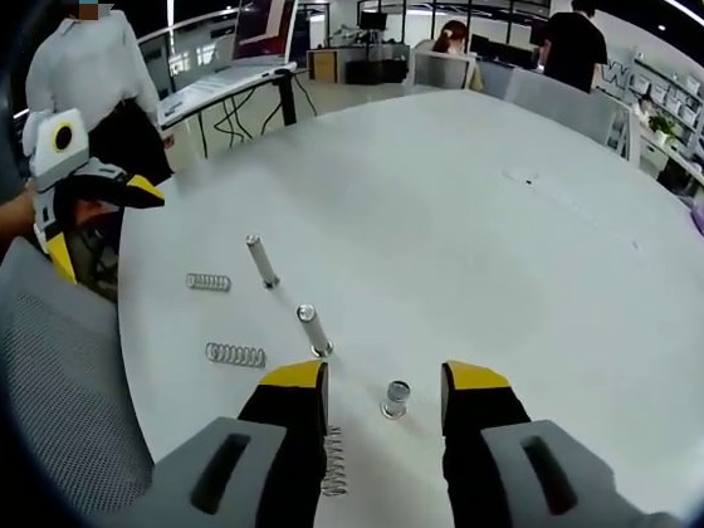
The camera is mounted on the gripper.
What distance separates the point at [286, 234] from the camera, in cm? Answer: Maybe 29.7 cm.
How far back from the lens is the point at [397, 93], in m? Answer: Maybe 3.784 m.
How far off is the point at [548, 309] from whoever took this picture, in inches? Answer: 8.0 in or so.
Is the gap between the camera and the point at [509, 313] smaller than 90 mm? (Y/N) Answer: N
